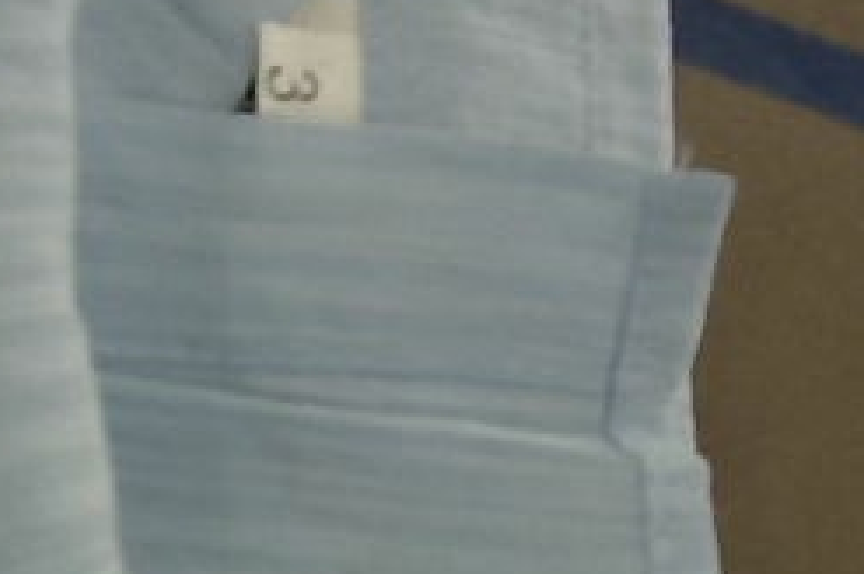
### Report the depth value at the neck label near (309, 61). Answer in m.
0.176 meters

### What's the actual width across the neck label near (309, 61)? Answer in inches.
0.5 inches

